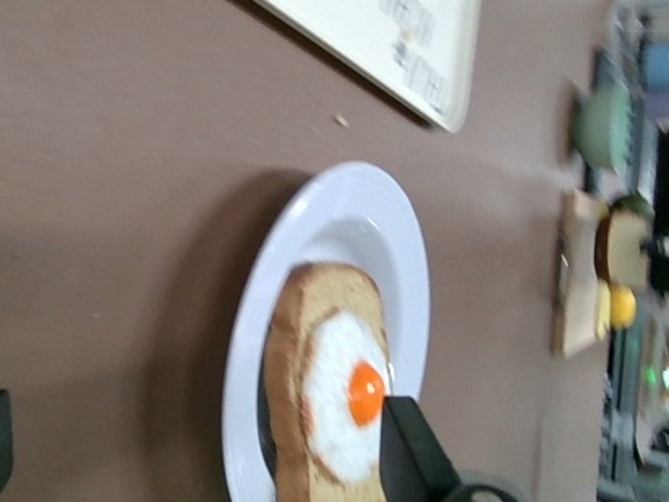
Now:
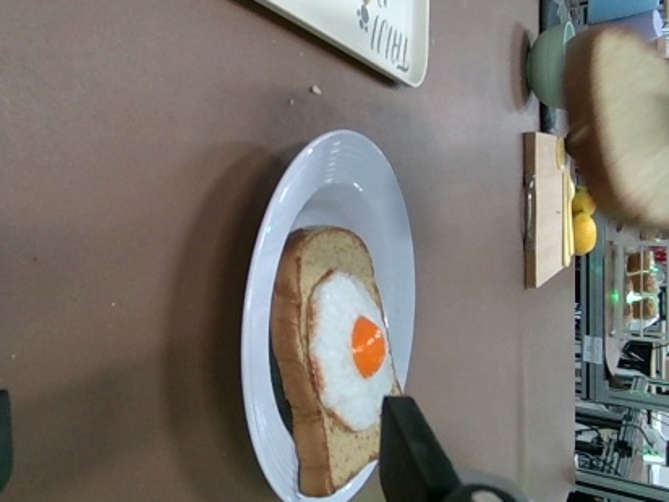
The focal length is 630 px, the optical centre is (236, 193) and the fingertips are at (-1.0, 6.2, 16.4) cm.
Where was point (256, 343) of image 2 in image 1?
[243, 374]
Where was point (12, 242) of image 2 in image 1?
out of view
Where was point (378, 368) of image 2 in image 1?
[375, 418]
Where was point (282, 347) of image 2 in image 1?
[274, 383]
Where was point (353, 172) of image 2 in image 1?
[371, 208]
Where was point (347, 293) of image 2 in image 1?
[350, 335]
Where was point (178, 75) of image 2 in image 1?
[193, 87]
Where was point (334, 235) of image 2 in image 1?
[344, 273]
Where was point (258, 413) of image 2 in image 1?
[237, 451]
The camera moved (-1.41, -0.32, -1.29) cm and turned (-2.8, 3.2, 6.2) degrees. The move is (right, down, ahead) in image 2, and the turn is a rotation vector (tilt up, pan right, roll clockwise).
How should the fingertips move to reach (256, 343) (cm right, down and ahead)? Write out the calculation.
In image 1: (243, 374)
Lens distortion: small
Corrected for the turn = (243, 374) rotated by (2.8, -3.2, -6.2) degrees = (226, 341)
Shift in x = 226 - 256 = -30 px
Pixels from centre = 226 - 236 = -10 px
Depth = (focal length * move right - pixels from centre * move ahead) / shift = (630 * (-1.41) - (-10) * (-1.29)) / (-30) = (-888.3 - 12.9) / (-30) = -901.2 / (-30) = 30.0 cm
Right of the camera = (x - centre x) * depth / focal length = (256 - 236) * 30.0 / 630 = 1.0 cm
Down from the camera = (y - centre y) * depth / focal length = (343 - 193) * 30.0 / 630 = 7.1 cm
Offset = (right, down, depth) - fingertips = (1.0, 7.1, 30.0) - (-1.0, 6.2, 16.4) = (2.0, 0.9, 13.6) cm
Between the fingers? no
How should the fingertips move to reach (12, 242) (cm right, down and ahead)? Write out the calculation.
In image 1: out of view, so can't triangulate
Depth: about 22.4 cm
Right of the camera = (x - centre x) * depth / focal length = (12 - 236) * 22.4 / 630 = -8.0 cm
Down from the camera = (y - centre y) * depth / focal length = (242 - 193) * 22.4 / 630 = 1.7 cm
Offset = (right, down, depth) - fingertips = (-8.0, 1.7, 22.4) - (-1.0, 6.2, 16.4) = (-7.0, -4.5, 6.0) cm
Between the fingers? no
